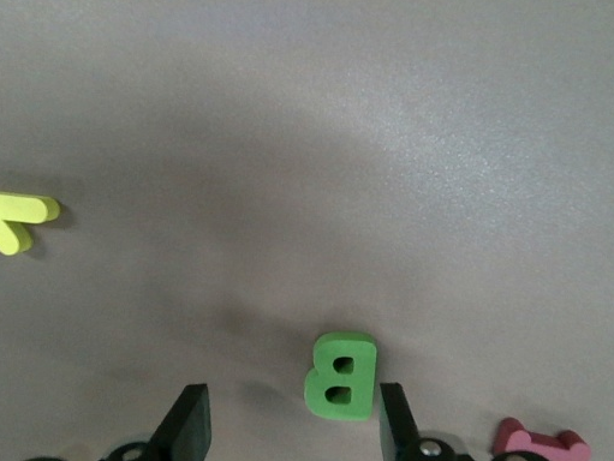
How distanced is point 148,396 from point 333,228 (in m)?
0.094

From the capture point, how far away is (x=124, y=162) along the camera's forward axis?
161mm

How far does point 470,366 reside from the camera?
0.552ft

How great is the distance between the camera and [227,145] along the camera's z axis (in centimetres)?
15.9

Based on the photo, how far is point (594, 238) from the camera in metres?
0.159

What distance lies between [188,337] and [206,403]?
0.027 meters

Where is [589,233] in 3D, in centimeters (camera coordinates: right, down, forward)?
(9.9, 0.1, 15.9)

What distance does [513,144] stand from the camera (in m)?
0.155

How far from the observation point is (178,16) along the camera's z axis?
152 millimetres

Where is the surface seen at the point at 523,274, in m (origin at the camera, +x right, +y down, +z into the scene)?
(0.077, 0.016, 0.162)

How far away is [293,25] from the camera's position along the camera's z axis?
5.97 inches

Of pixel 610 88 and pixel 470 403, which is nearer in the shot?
pixel 610 88

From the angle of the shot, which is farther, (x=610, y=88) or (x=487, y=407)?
(x=487, y=407)

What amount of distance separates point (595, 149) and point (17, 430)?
234 millimetres

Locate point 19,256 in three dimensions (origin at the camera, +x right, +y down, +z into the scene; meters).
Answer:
(-0.102, 0.009, 0.168)

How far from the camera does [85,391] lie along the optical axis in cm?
17.5

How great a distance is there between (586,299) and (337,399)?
9.7 cm

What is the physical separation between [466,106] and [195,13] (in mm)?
94

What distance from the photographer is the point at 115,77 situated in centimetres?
15.6
